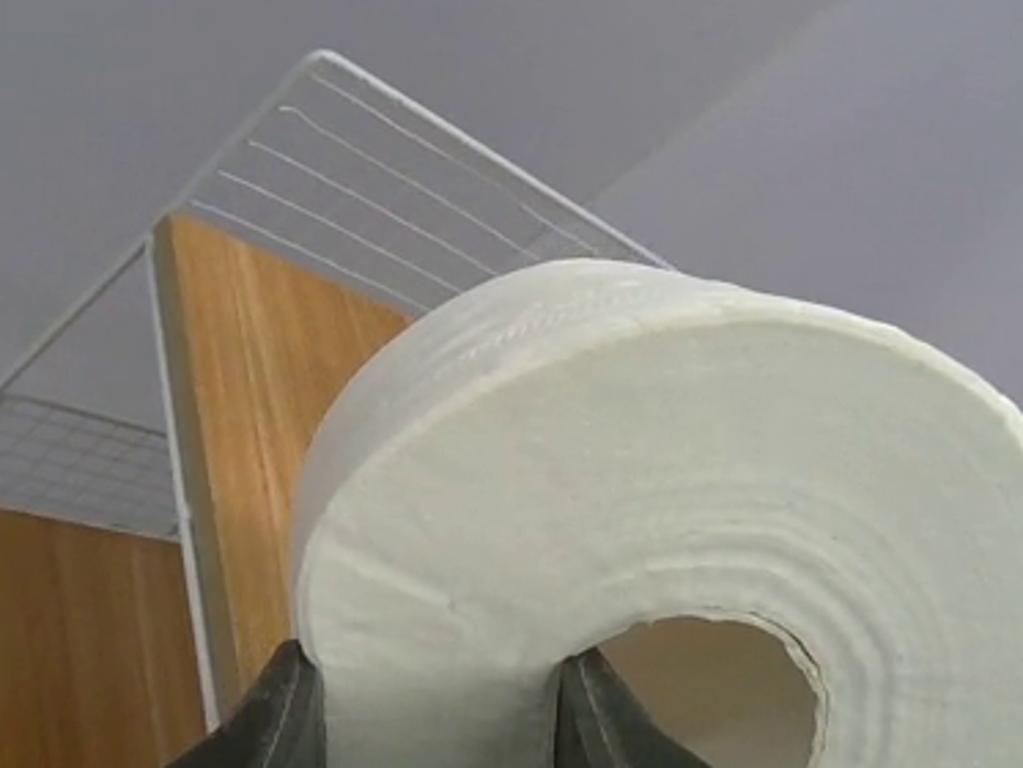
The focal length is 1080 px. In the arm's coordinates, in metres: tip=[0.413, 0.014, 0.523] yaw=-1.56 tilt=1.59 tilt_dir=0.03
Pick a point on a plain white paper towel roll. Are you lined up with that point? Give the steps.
Plain white paper towel roll: at (588, 451)
Where the gripper would land if lowered vertically: (449, 663)
Error right in the image ~ -0.016 m, after correcting for the viewing angle (in raw pixels, the point is right of the landing spot)
Error up in the image ~ 0.001 m
Image right, in the arm's axes = (cos(yaw), sin(yaw)) = (cos(-1.56), sin(-1.56)) = (0.011, -1.000)
Image up, in the arm's axes = (-sin(yaw), cos(yaw)) = (1.000, 0.011)
Move = error right * image right + error up * image up = -0.016 * (0.011, -1.000) + 0.001 * (1.000, 0.011) = (0.001, 0.016) m
New position = tip + move = (0.413, 0.014) + (0.001, 0.016) = (0.414, 0.030) m
Length of the move = sqrt(0.001**2 + 0.016**2) = 0.016 m
Lined up (within 0.02 m)? 0.016 < 0.02, so yes
